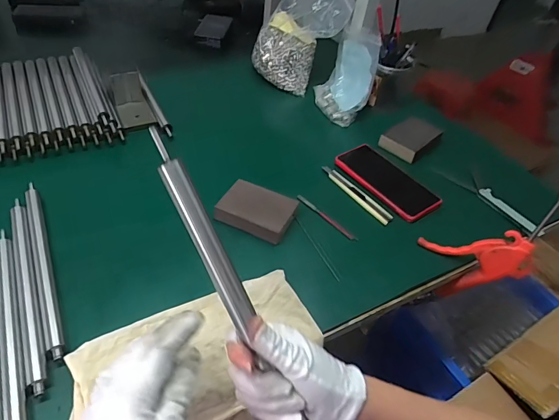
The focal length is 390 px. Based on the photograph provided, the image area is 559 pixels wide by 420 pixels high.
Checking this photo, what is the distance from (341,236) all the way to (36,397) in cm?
38.9

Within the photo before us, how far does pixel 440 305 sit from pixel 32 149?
2.511ft

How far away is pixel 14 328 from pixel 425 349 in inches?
24.41

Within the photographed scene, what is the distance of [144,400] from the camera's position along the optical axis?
0.889 ft

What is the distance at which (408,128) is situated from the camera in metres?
0.716

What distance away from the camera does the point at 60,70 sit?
69.5 centimetres

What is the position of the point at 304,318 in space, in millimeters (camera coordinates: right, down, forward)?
(27, 121, 441)

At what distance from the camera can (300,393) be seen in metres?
0.307

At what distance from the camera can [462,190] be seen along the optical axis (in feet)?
2.075

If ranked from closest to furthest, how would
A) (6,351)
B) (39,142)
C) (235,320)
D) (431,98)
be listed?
(235,320)
(6,351)
(39,142)
(431,98)

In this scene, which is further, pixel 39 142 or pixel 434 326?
pixel 434 326

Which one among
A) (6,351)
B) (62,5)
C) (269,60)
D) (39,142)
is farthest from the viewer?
(62,5)

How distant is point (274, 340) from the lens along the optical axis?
291mm

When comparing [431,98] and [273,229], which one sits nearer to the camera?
[273,229]

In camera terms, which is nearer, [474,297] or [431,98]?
[474,297]

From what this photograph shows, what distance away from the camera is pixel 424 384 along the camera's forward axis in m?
0.692

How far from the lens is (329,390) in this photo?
1.009 feet

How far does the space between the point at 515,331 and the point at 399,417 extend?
571mm

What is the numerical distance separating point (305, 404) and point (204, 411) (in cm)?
12.7

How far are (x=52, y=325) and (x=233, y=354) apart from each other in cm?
21.6

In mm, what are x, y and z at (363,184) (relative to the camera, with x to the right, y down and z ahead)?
(127, -39, 613)

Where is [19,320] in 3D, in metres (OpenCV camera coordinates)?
(-0.268, 0.114, 0.391)

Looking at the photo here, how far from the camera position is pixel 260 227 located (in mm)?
511
